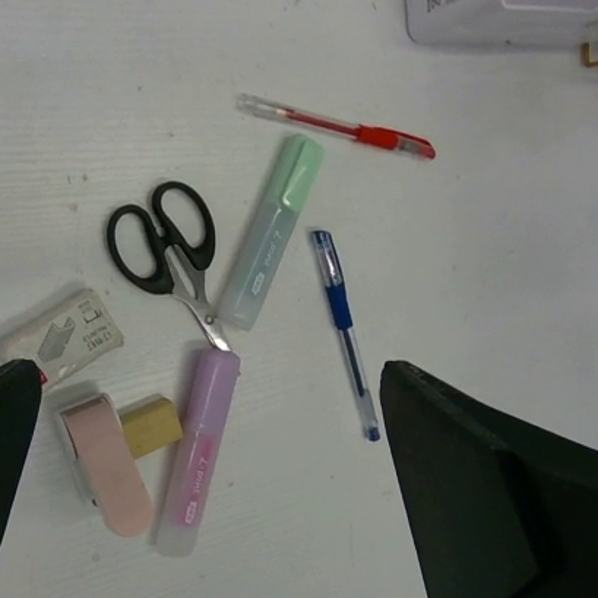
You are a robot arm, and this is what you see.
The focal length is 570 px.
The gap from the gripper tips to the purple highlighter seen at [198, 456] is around 174 mm.
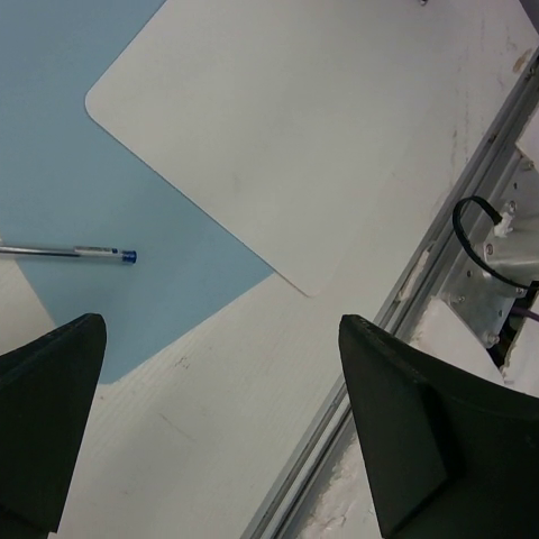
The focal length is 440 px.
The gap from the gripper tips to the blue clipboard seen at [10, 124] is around 189 mm.
